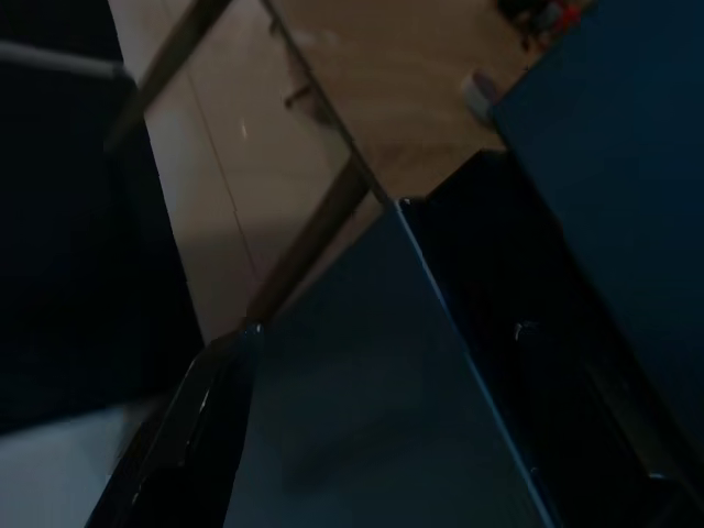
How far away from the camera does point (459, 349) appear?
0.176 meters

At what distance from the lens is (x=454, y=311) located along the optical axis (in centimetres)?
18.1

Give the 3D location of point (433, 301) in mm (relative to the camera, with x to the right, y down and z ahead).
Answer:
(34, 18, 187)

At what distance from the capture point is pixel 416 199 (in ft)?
0.687

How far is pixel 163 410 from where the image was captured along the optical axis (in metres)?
0.076

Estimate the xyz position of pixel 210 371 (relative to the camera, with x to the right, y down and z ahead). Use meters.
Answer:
(-0.026, 0.021, 0.083)

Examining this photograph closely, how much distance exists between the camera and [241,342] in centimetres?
9.3

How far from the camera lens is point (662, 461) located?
0.066 meters

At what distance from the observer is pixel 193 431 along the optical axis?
0.071 metres

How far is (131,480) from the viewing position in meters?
0.064

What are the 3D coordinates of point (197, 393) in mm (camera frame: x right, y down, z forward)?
(-27, 23, 78)

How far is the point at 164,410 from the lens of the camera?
0.252ft
